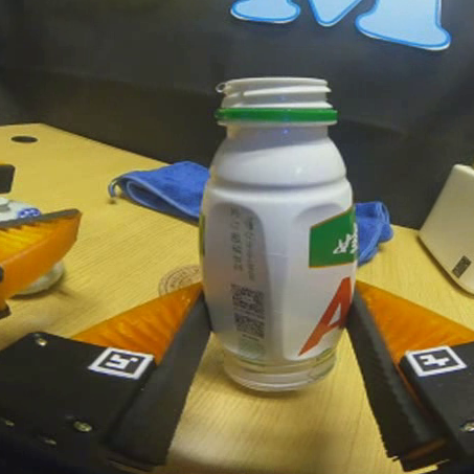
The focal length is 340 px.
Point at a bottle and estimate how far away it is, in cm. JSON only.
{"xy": [276, 205], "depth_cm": 9.7}
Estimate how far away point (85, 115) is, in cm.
66.3
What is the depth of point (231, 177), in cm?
10.2
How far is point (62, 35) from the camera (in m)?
0.604
